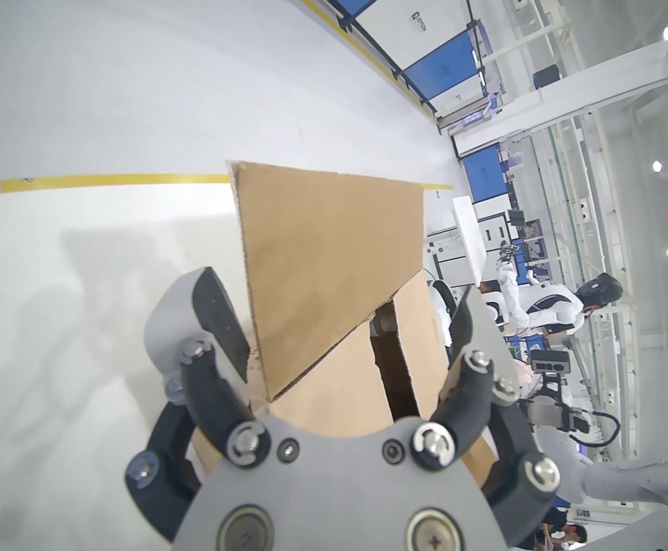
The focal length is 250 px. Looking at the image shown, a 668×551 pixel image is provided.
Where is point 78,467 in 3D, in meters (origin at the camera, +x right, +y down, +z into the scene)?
(-0.200, 0.146, 0.169)

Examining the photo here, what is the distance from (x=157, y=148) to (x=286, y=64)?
1.157 meters

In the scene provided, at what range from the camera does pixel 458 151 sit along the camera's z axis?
218.17 inches

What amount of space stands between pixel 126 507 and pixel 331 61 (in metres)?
2.667

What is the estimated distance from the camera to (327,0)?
204.1 centimetres

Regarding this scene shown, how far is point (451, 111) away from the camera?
4.835m

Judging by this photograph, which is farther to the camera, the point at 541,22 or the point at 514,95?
the point at 514,95

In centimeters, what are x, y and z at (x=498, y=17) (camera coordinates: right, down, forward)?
(276.4, -454.2, 391.9)

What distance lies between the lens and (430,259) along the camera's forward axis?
9.791ft

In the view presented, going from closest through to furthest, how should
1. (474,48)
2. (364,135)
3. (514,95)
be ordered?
(364,135) → (474,48) → (514,95)

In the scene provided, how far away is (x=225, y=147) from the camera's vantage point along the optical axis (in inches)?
42.07

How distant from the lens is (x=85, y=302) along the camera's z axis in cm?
19.3

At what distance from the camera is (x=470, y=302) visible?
0.105m

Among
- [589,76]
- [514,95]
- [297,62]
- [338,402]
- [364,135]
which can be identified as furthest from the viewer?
[514,95]

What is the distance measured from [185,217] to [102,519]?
10.77 inches

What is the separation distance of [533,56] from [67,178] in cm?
677.2

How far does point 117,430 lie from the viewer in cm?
19.3

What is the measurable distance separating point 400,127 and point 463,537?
3.657 meters

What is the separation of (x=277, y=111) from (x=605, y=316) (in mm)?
6742

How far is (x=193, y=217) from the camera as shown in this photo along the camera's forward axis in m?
0.274

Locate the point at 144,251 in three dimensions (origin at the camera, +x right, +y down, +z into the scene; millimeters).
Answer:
(-188, -23, 231)

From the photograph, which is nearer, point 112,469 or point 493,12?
point 112,469

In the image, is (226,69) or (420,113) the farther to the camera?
(420,113)
